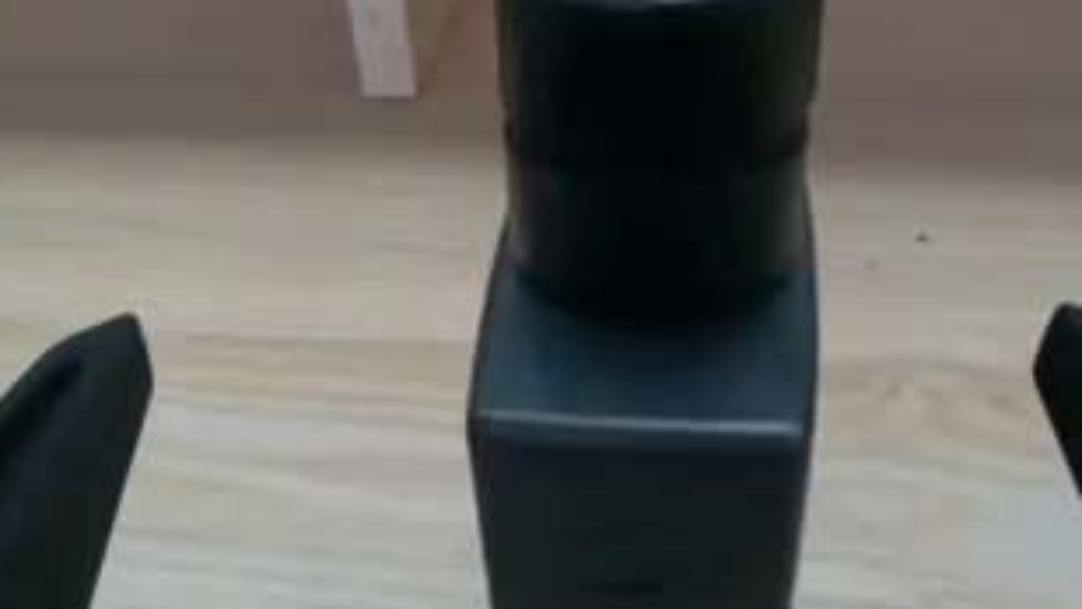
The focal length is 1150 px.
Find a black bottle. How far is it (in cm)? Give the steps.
Location: (642, 400)
Opposite edges: (479, 363), (815, 381)
Size in pixels = sqrt((815 - 479)^2 + (381 - 363)^2) = 336 px
True size: about 3.4 cm
Distance = focal length * true size / size in pixels = 1150 * 3.4 / 336 = 11.6 cm
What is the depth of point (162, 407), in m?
0.277
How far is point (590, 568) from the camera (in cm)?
12.3
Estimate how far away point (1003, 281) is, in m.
0.282
